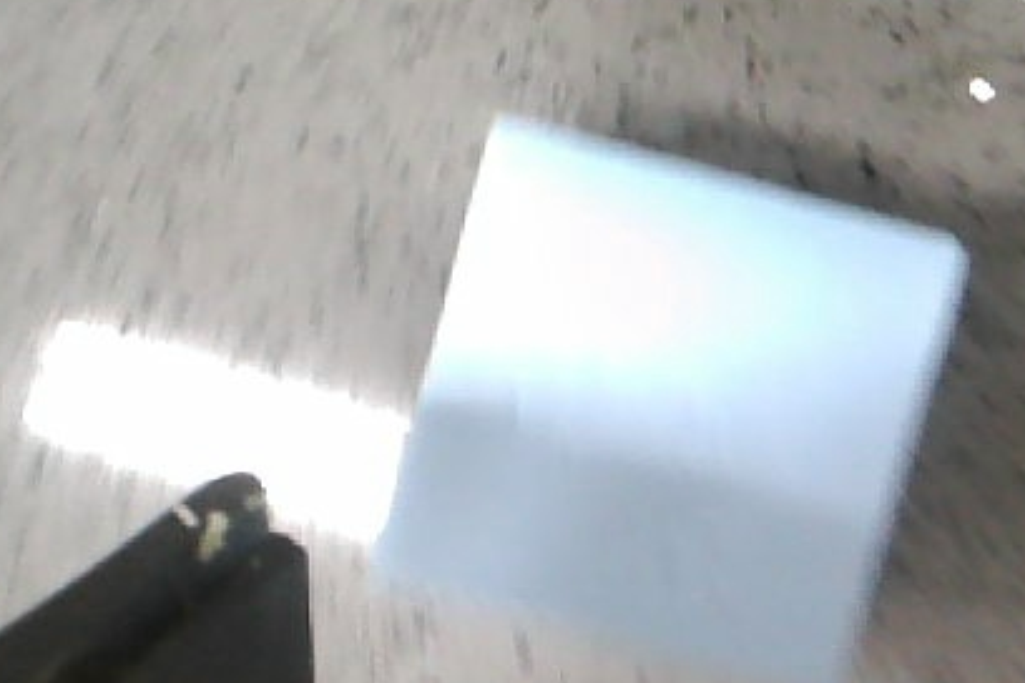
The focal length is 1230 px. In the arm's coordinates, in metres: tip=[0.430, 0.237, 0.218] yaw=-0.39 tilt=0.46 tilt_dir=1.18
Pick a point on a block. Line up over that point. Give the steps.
Block: pixel (677, 420)
Going straight down, the gripper lands at: (712, 511)
Error right in the image ~ -0.005 m
Error up in the image ~ 0.011 m
Image right, in the arm's axes = (cos(yaw), sin(yaw)) = (cos(-0.39), sin(-0.39)) = (0.925, -0.380)
Image up, in the arm's axes = (-sin(yaw), cos(yaw)) = (0.380, 0.925)
Move = error right * image right + error up * image up = -0.005 * (0.925, -0.380) + 0.011 * (0.380, 0.925) = (0.000, 0.012) m
Target = tip + move = (0.430, 0.237) + (0.000, 0.012) = (0.430, 0.249) m
Distance to move = sqrt(0.000**2 + 0.012**2) = 0.012 m
Lined up before moving (within 0.02 m)? 0.012 < 0.02, so yes
